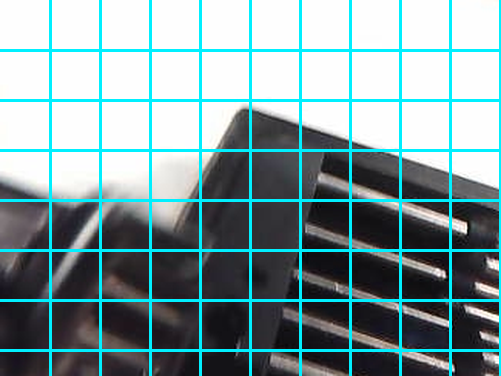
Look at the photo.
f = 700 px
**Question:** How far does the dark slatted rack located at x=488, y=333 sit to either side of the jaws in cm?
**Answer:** 8.6 cm right

